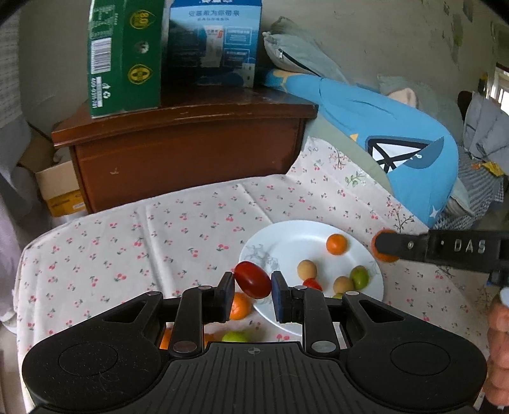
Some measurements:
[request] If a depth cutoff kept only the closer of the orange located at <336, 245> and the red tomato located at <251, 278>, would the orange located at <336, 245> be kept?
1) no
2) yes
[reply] 1)
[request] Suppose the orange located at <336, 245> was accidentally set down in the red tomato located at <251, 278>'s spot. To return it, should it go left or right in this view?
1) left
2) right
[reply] 2)
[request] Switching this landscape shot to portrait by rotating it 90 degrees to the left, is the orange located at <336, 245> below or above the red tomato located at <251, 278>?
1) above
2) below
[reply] 1)
